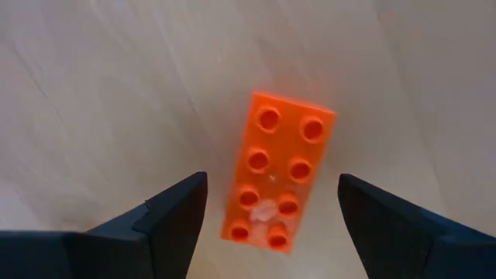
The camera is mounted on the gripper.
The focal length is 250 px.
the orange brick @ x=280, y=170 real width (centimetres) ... 3.4
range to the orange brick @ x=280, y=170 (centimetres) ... 10.8
